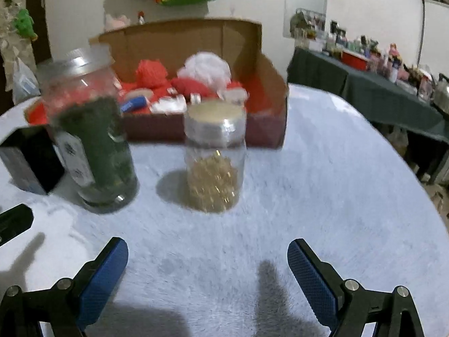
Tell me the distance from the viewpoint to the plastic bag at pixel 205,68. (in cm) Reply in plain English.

Measured from the camera, the plastic bag at pixel 205,68 is 31.9 centimeters away.

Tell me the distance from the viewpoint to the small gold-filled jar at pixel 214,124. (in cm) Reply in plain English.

Measured from the camera, the small gold-filled jar at pixel 214,124 is 11.6 centimeters away.

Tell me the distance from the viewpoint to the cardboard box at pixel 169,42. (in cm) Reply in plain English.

Measured from the camera, the cardboard box at pixel 169,42 is 35.9 centimeters away.

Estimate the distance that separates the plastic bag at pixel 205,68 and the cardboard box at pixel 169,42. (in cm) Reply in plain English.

The distance from the plastic bag at pixel 205,68 to the cardboard box at pixel 169,42 is 12.8 centimeters.

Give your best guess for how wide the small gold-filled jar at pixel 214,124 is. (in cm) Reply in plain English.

To grasp the small gold-filled jar at pixel 214,124, the gripper must open about 4.1 centimeters.

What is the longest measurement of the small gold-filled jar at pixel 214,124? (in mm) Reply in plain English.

The span of the small gold-filled jar at pixel 214,124 along its longest direction is 83 millimeters.

